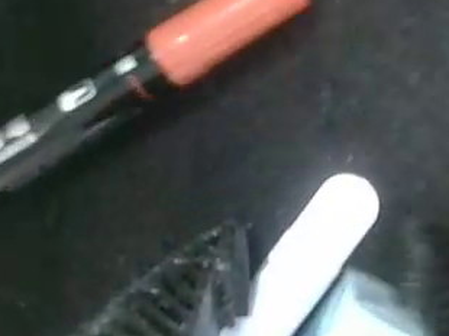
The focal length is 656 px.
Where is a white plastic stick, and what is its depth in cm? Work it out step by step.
Position in the image: (340, 213)
Endpoints: (251, 290), (299, 325)
Apparent span = sqrt((299 - 251)^2 + (325 - 290)^2) = 59 px
Physical span ≈ 1.1 cm
Depth = focal length * physical span / apparent span = 656 * 1.1 / 59 = 12.2 cm
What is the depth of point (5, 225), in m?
0.125
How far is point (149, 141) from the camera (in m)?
0.120
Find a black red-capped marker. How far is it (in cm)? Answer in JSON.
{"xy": [74, 115], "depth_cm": 11.0}
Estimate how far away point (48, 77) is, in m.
0.117
